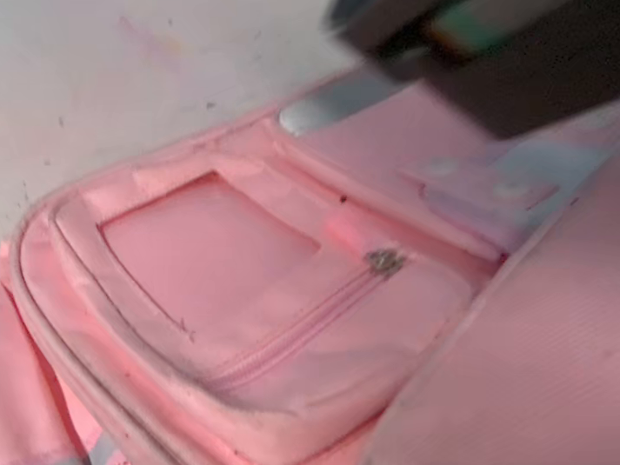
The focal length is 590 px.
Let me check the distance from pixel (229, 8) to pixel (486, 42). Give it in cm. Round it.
Roughly 44 centimetres in a straight line.

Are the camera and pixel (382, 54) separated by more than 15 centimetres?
no

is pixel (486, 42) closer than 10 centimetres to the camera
yes

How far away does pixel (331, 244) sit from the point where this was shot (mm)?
Depth: 228 millimetres.

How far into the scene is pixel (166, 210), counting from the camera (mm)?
Approximately 232 millimetres.

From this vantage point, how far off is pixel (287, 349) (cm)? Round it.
19 centimetres from the camera.

